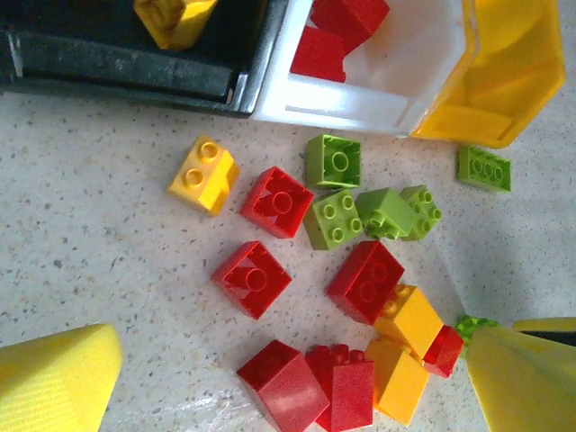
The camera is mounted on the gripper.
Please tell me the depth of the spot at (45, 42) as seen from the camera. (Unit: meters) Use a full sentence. From the viewpoint of this photo, the spot at (45, 42) is 0.141 meters away.
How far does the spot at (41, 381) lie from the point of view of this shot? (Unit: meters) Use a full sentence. The estimated depth of the spot at (41, 381) from the camera is 0.066 meters.
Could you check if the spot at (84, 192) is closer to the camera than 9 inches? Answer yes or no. Yes.
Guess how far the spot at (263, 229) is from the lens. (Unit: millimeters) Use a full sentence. From the lens, the spot at (263, 229) is about 217 millimeters away.
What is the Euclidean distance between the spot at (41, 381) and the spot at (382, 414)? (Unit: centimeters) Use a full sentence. The straight-line distance between the spot at (41, 381) and the spot at (382, 414) is 25.1 centimeters.
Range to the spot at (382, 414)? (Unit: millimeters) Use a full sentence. From where the picture was taken, the spot at (382, 414) is about 256 millimeters away.
